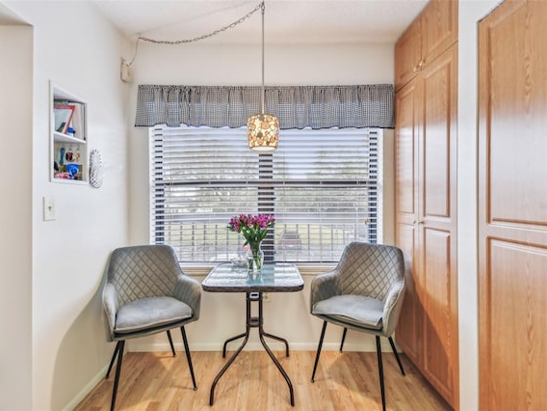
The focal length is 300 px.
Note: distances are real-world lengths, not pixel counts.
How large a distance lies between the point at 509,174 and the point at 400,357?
173 cm

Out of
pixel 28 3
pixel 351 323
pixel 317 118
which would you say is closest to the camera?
pixel 28 3

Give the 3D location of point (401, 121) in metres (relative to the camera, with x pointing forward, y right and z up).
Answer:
(2.39, 1.01, 0.67)

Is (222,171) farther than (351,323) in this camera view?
Yes

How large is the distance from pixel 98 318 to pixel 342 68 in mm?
2712

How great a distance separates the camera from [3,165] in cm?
143

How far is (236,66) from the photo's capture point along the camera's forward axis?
2523 mm

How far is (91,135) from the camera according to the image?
1.96 m

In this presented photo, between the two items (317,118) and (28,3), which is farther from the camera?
(317,118)

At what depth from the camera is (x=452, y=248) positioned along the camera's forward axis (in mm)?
1731

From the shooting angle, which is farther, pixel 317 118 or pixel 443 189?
pixel 317 118

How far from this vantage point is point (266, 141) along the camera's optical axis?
190 centimetres

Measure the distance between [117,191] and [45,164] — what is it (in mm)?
785

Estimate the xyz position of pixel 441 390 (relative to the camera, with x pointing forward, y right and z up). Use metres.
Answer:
(1.84, 1.02, -1.12)

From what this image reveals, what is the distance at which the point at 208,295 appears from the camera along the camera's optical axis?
8.25ft

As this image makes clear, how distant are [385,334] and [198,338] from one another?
150cm

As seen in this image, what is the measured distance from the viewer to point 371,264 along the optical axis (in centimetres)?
234

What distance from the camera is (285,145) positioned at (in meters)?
2.60

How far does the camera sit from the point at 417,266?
7.03ft

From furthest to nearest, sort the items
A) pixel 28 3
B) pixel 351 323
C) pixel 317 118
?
pixel 317 118
pixel 351 323
pixel 28 3

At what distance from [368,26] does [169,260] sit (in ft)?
7.75

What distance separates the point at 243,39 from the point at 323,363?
266cm

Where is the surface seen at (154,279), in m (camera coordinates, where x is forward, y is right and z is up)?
(2.27, -0.92, -0.57)
